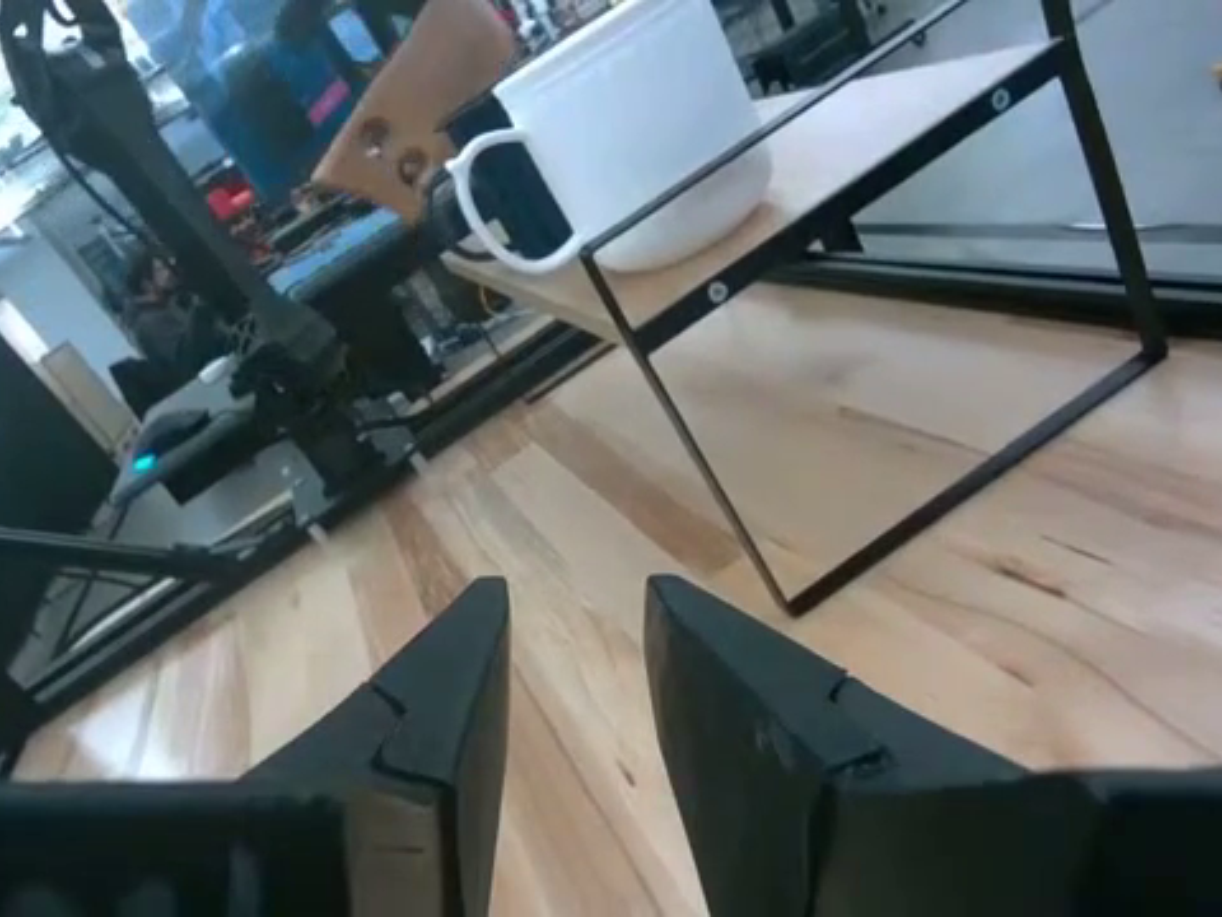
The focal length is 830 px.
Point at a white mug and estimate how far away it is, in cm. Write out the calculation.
Position in the image: (627, 103)
Opposite edges: (545, 53), (650, 200)
Apparent size = sqrt((650 - 545)**2 + (200 - 53)**2) = 181 px
Actual size ~ 6.5 cm
Depth = focal length * actual size / apparent size = 830 * 6.5 / 181 = 29.8 cm
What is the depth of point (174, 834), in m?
0.034
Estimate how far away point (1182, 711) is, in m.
0.235
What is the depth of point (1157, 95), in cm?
257.4
